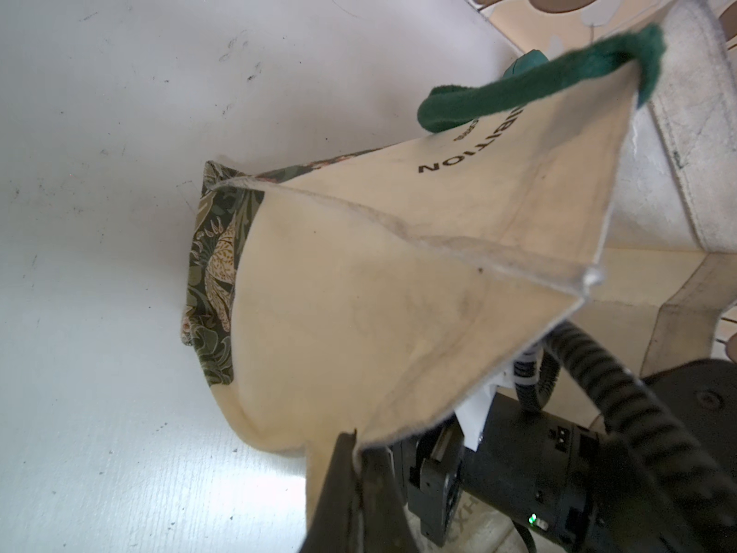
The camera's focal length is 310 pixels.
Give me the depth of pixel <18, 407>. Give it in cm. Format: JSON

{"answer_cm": 17.6}

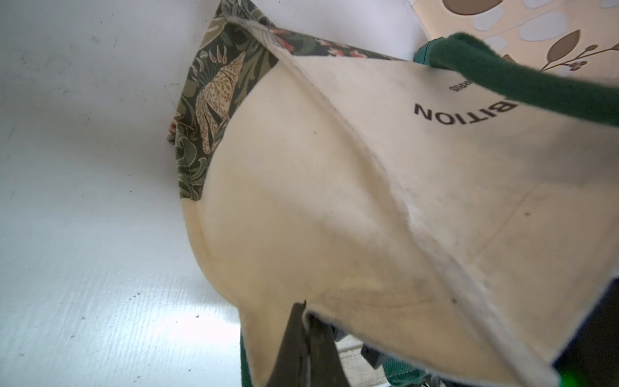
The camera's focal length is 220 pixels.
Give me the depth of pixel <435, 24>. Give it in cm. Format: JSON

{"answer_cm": 50.5}

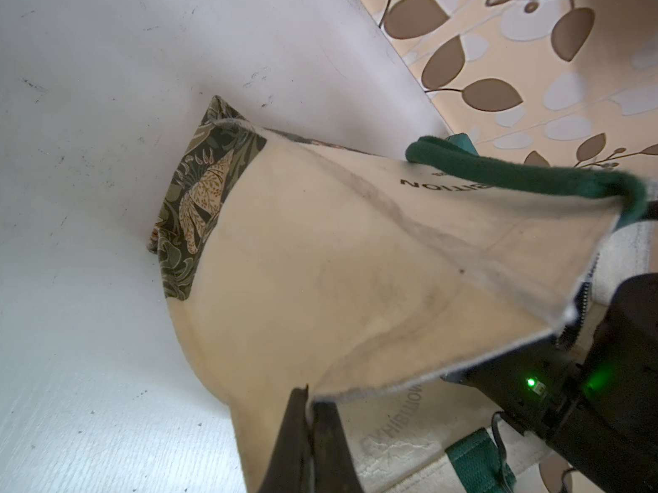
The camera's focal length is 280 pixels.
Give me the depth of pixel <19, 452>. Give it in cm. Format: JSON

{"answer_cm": 15.8}

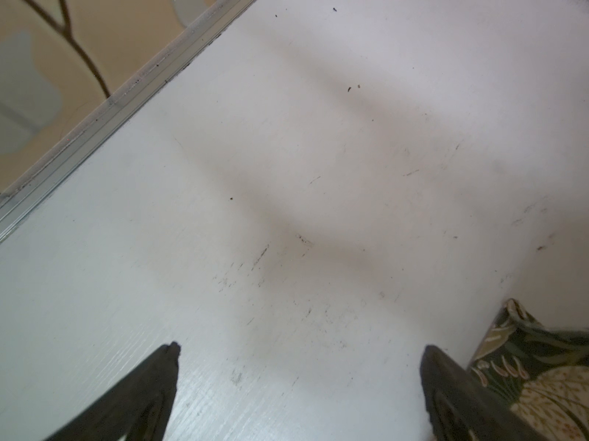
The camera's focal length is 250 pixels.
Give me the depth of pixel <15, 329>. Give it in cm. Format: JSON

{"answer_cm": 16.2}

